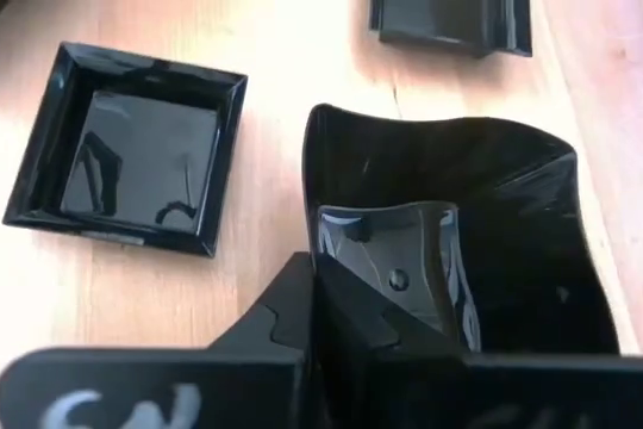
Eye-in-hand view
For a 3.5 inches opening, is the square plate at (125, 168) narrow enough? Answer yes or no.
Yes
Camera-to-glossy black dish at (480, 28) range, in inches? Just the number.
6.2
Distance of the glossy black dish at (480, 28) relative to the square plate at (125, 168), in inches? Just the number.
5.9
